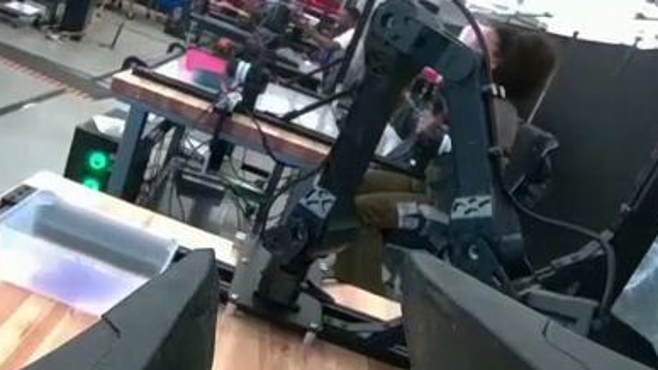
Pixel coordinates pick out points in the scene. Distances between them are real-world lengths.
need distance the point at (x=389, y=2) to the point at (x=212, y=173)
It comes to 7.5ft.

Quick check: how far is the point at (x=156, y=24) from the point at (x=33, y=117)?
Estimated: 8.3ft.

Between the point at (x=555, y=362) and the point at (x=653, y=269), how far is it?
Straight line: 9.9ft.

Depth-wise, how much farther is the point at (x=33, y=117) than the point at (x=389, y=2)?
About 9.0ft further away.

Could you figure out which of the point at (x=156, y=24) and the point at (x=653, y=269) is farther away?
The point at (x=156, y=24) sits farther back.

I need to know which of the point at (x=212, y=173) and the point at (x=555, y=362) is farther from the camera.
the point at (x=212, y=173)

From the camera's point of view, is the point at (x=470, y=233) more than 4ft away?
No.

